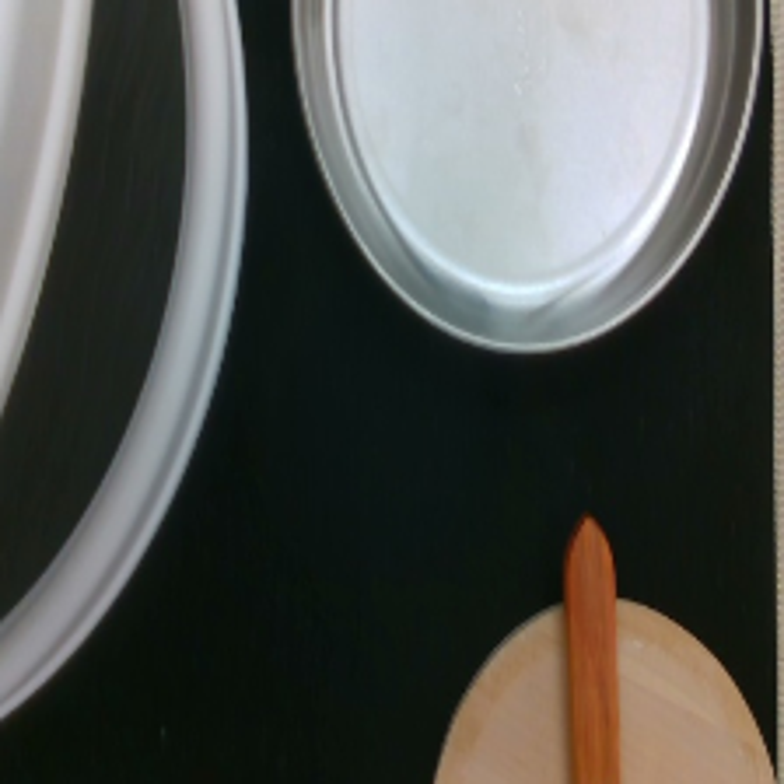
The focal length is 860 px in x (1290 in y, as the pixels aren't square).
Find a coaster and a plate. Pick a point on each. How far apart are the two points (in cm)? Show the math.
Coaster: at (684, 712), depth ≈ 31.3 cm
Plate: at (526, 159), depth ≈ 31.7 cm
Difference across the image ≈ 14.5 cm
Depth difference = 31.7 - 31.3 = 0.4 cm
Total distance = √(difference across the image² + depth difference²) = √(14.5² + 0.4²) = 14.5 cm
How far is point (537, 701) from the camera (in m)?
0.312
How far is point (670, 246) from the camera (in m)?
0.315
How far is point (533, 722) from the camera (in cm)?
31.2
